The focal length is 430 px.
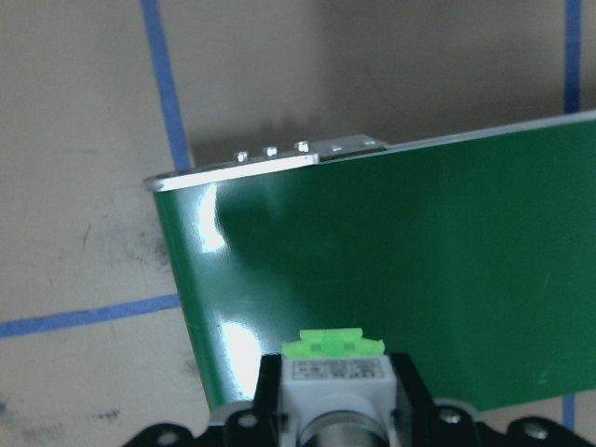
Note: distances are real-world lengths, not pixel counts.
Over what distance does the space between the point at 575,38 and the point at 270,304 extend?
24.3 centimetres

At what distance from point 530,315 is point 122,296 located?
0.241m

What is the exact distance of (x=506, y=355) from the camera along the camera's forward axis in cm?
22.4

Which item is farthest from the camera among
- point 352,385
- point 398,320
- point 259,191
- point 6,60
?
point 6,60

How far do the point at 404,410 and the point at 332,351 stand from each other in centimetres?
3.6

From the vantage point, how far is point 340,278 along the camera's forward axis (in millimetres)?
207

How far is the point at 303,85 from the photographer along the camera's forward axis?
0.257 m

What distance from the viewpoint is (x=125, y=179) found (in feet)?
0.859

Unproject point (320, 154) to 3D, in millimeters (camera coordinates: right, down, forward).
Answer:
(8, -31, 197)

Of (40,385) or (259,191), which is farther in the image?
(40,385)

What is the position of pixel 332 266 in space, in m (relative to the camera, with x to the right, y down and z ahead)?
(0.014, 0.022, 0.205)

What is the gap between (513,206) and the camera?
206 mm

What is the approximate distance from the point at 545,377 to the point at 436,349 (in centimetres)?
6.4

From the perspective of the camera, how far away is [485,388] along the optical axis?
8.93 inches

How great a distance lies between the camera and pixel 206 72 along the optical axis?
0.823ft

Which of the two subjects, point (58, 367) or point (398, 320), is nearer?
point (398, 320)

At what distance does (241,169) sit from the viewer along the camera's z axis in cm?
19.1

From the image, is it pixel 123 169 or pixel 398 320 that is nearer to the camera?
pixel 398 320

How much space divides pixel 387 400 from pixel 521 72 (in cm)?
22.4

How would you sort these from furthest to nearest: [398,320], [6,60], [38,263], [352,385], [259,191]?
[38,263], [6,60], [398,320], [259,191], [352,385]

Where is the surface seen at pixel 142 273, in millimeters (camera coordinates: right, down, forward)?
(-103, 34, 277)

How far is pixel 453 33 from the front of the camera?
256 millimetres

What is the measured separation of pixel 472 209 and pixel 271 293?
0.341ft
